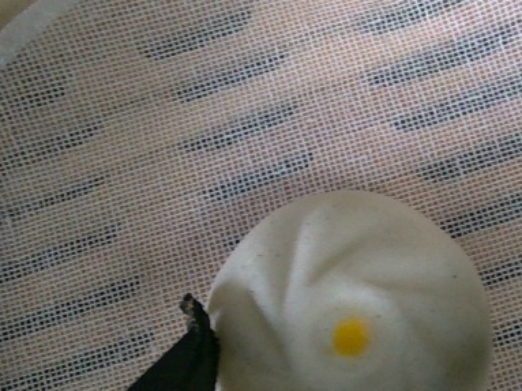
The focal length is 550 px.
### Tell me whether the yellow-rimmed steamer basket at (457, 56) is above or below the gripper axis in the wrist view, and how far.
[A] up by 0.039m
[B] down by 0.039m
[A] up by 0.039m

### So how far away from us is the yellow-rimmed steamer basket at (457, 56) in this picture?
[A] 0.131m
[B] 0.067m
[C] 0.035m
[D] 0.255m
[A] 0.131m

### how much to nudge the hand left or right for the yellow-rimmed steamer basket at (457, 56)
[A] right by 0.025m
[B] left by 0.025m
[A] right by 0.025m

